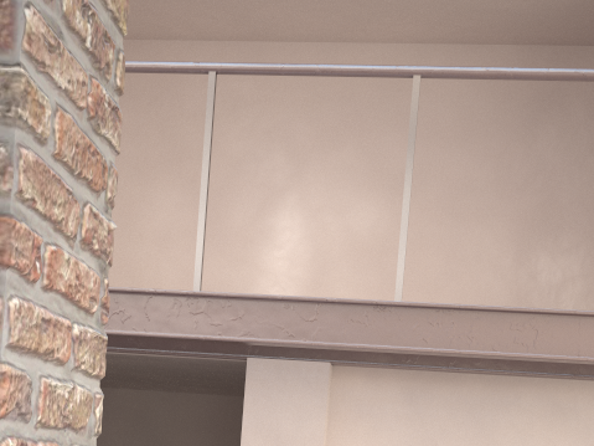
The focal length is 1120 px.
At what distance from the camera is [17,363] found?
1.26 metres

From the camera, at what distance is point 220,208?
771 centimetres

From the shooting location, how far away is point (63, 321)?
4.63ft

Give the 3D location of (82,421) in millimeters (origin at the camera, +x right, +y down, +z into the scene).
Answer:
(-285, 254, 1479)

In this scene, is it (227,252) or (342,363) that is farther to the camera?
(227,252)

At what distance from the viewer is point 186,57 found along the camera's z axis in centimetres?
795

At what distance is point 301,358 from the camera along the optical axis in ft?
18.3

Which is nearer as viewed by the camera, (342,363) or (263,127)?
(342,363)

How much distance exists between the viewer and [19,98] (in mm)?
1267

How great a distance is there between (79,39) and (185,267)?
6200 millimetres

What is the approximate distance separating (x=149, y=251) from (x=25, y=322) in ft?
21.2

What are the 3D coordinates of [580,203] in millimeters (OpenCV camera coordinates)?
(1764, -95, 7454)

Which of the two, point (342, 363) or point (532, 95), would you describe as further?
point (532, 95)

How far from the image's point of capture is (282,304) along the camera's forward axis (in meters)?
4.94

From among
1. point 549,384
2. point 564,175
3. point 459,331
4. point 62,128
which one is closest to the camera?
point 62,128

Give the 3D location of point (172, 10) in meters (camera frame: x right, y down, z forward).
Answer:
(-0.77, -1.24, 7.53)

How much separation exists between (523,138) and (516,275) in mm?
842

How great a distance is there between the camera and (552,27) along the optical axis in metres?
7.44

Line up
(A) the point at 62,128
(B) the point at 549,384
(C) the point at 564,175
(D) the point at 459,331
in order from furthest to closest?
1. (C) the point at 564,175
2. (B) the point at 549,384
3. (D) the point at 459,331
4. (A) the point at 62,128

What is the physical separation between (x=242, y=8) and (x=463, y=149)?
5.29 feet

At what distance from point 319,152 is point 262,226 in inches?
23.2

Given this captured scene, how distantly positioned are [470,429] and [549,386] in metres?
0.42

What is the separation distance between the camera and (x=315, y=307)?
16.2ft
